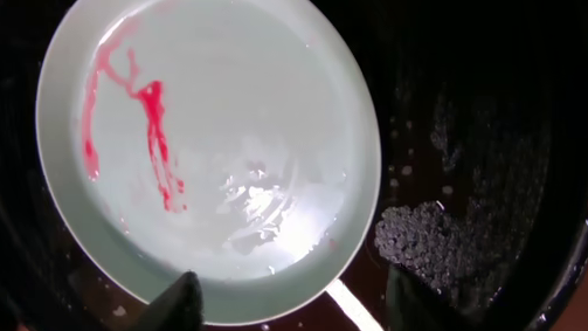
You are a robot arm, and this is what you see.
Query: Is it true that the part of the wet tray located at (498, 126) is anywhere but the right half of the image?
Result: No
Query: Counting pixel columns from the left edge, does the wet tray located at (498, 126) come before the middle column?
Result: No
